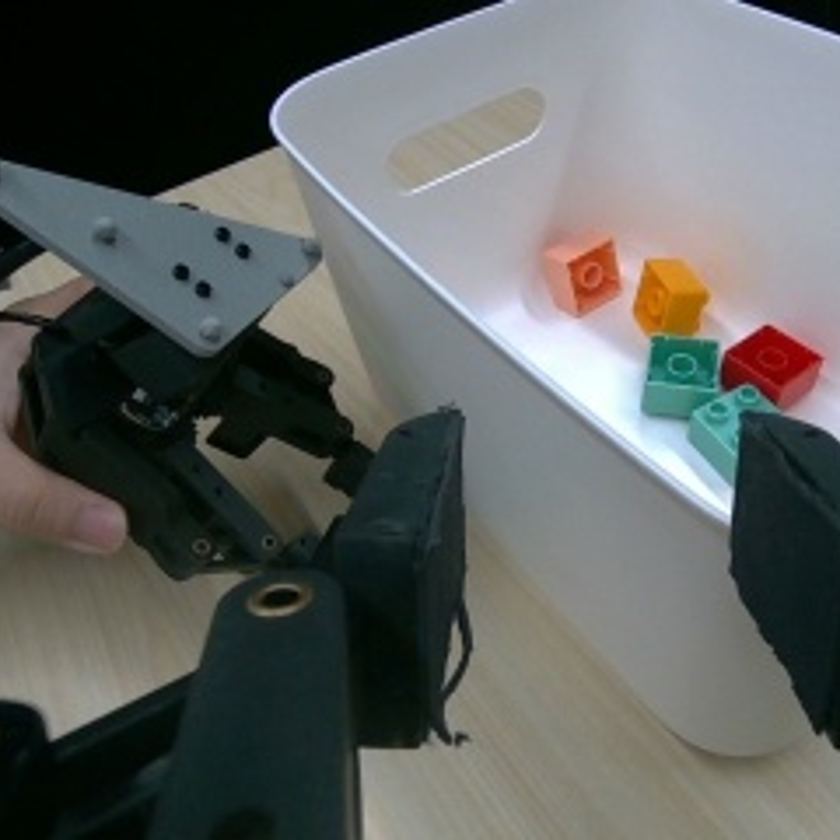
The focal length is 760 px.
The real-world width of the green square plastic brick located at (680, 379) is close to 3.1 centimeters.
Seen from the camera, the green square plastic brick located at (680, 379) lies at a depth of 33.4 centimeters.
